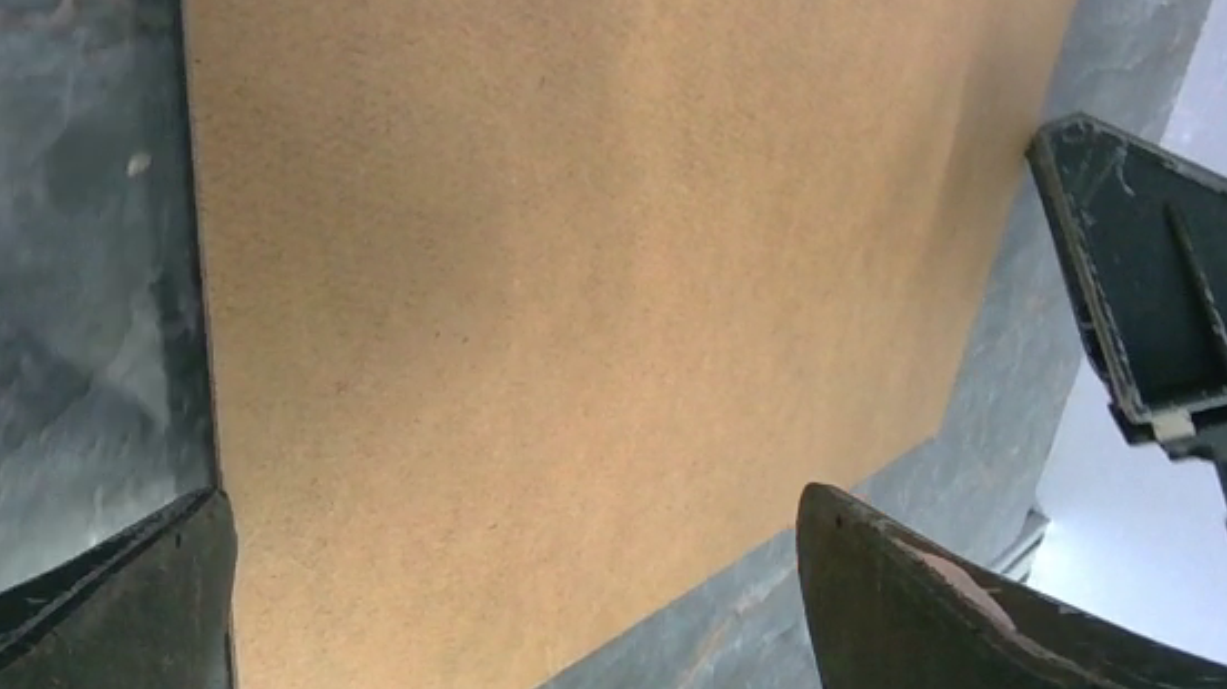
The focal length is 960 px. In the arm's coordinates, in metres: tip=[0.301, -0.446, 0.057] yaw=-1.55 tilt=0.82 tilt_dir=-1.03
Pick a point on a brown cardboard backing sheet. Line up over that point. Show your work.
Brown cardboard backing sheet: pixel (619, 96)
Going straight down, the gripper lands at: (363, 413)
Gap right in the picture ~ 0.061 m
Gap up in the picture ~ 0.048 m
Picture right, in the arm's axes = (cos(yaw), sin(yaw)) = (cos(-1.55), sin(-1.55)) = (0.021, -1.000)
Picture up, in the arm's axes = (-sin(yaw), cos(yaw)) = (1.000, 0.021)
Move = gap right * picture right + gap up * picture up = 0.061 * (0.021, -1.000) + 0.048 * (1.000, 0.021) = (0.049, -0.060) m
Target = tip + move = (0.301, -0.446) + (0.049, -0.060) = (0.350, -0.506) m
Length of the move = sqrt(0.049**2 + (-0.060)**2) = 0.077 m
Lined up before moving (within 0.02 m)? 0.077 >= 0.02, so no
